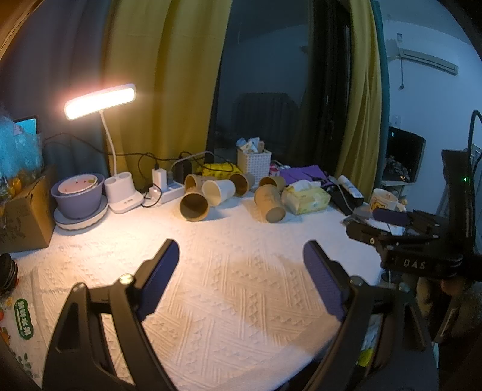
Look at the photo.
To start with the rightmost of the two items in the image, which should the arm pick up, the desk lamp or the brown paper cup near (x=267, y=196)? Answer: The brown paper cup.
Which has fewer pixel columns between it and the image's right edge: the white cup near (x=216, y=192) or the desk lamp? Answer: The white cup.
